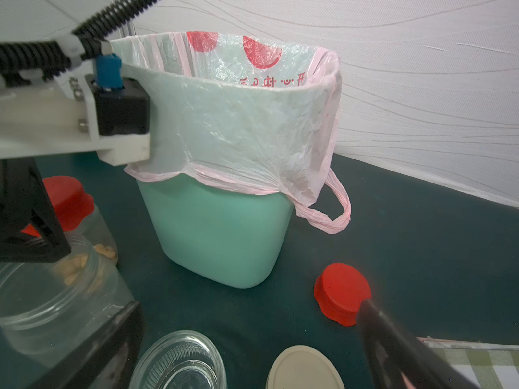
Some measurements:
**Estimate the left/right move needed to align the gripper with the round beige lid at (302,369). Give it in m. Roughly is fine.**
Right 0.06 metres

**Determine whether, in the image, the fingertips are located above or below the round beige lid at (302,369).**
Above

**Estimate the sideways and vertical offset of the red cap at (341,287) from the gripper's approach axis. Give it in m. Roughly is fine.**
Right 0.12 metres, then down 0.15 metres

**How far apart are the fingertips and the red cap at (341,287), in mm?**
240 millimetres

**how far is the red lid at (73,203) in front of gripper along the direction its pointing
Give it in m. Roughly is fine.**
0.15 metres

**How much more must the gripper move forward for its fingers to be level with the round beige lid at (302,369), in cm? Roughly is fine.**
7 centimetres

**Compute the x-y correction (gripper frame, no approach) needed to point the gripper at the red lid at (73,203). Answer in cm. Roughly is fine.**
Left 20 centimetres, then down 3 centimetres

